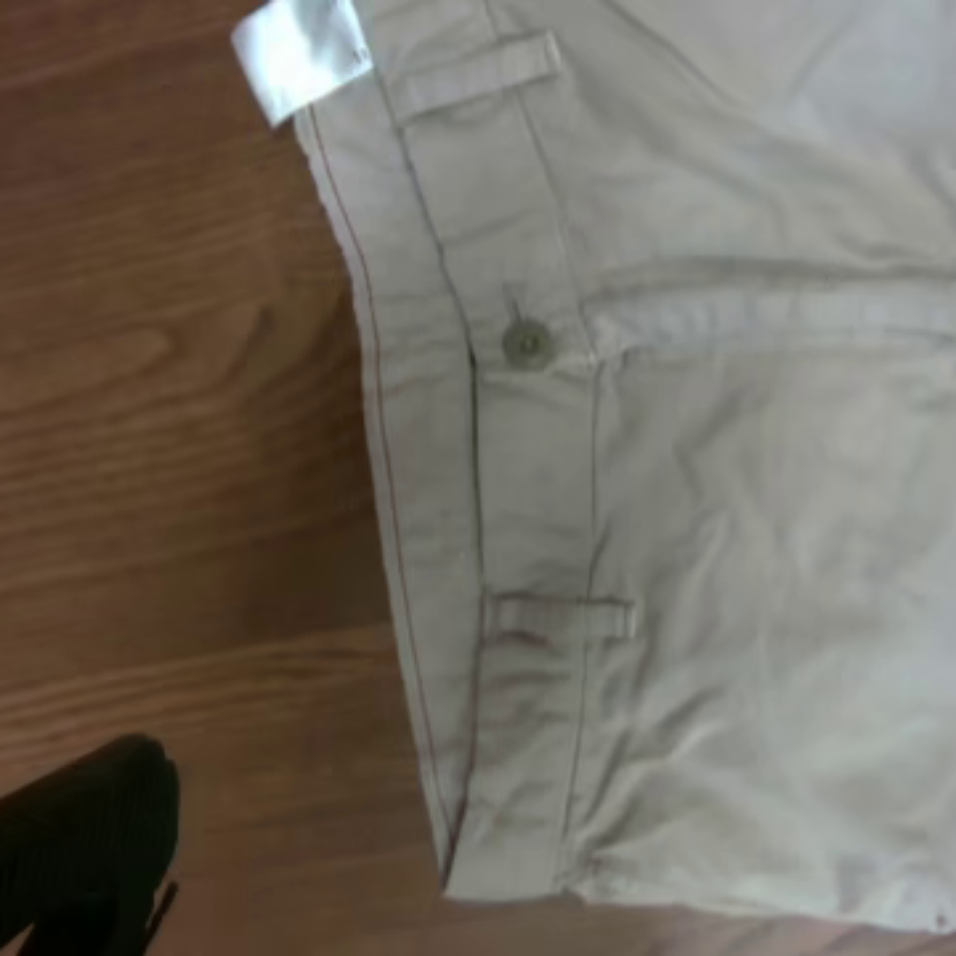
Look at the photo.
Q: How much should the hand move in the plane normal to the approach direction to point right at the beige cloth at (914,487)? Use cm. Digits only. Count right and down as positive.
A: +12.0, +7.0
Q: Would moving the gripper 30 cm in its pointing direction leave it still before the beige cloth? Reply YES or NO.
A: NO.
